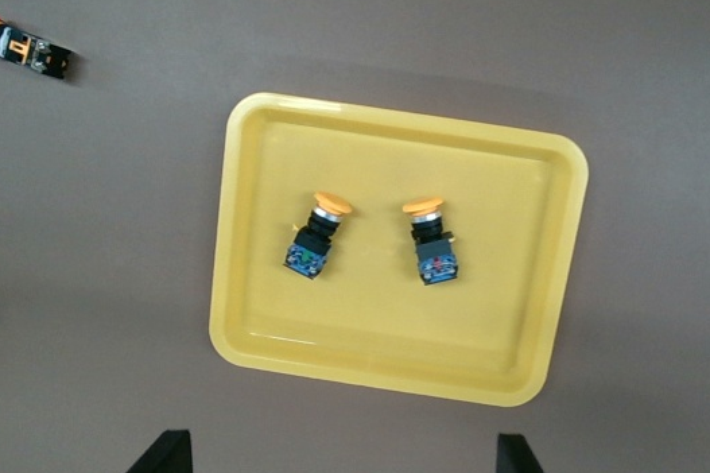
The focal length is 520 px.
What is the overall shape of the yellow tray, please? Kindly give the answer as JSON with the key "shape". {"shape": "rectangle with rounded corners"}
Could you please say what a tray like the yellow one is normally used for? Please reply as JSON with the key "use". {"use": "holding or carrying items"}
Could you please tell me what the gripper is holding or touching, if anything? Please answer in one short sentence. The gripper is not holding or touching anything.
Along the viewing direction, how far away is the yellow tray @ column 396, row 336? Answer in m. Around 0.532 m.
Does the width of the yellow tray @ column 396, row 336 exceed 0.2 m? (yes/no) Yes.
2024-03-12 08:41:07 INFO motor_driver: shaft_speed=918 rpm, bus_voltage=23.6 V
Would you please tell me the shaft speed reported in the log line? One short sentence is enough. The reported shaft speed is 918 rpm.
